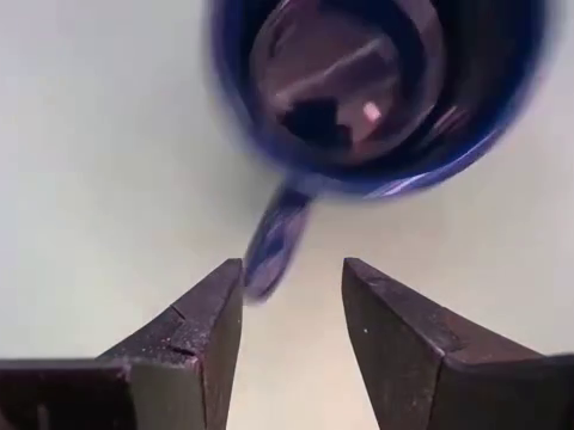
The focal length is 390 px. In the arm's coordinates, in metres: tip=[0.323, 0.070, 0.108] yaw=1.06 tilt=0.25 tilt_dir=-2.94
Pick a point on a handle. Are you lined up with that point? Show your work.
Handle: at (273, 244)
Going straight down, the gripper lands at: (317, 213)
Gap right in the image ≈ -0.015 m
Gap up in the image ≈ 0.000 m
Image right, in the arm's axes = (cos(yaw), sin(yaw)) = (cos(1.06), sin(1.06)) = (0.489, 0.872)
Image up, in the arm's axes = (-sin(yaw), cos(yaw)) = (-0.872, 0.489)
Move = gap right × image right + gap up × image up = -0.015 × (0.489, 0.872) + 0.000 × (-0.872, 0.489) = (-0.007, -0.013) m
Target = tip + move = (0.323, 0.070) + (-0.007, -0.013) = (0.316, 0.057) m
Distance to move = √((-0.007)² + (-0.013)²) = 0.015 m
Lined up (within 0.02 m)? 0.015 < 0.02, so yes
